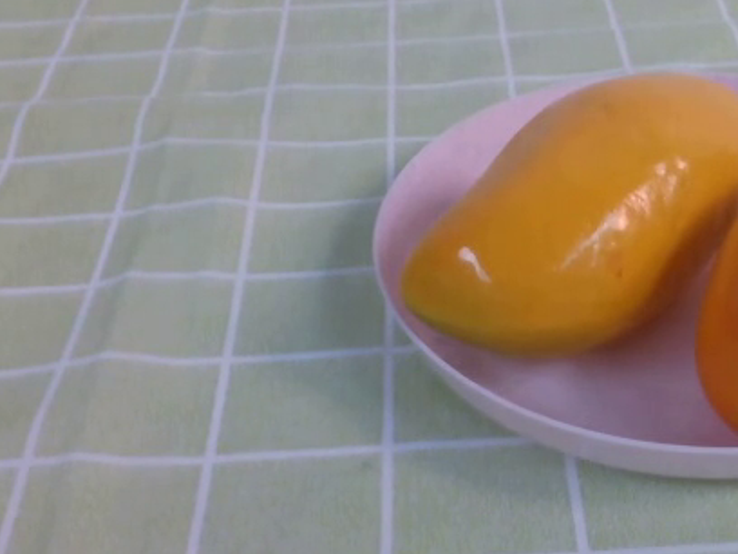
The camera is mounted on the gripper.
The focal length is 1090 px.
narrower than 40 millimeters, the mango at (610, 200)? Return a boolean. false
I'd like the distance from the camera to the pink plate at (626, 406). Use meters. 0.290 meters
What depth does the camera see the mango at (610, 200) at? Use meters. 0.277 meters
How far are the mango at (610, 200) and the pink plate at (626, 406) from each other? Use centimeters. 5.5 centimeters
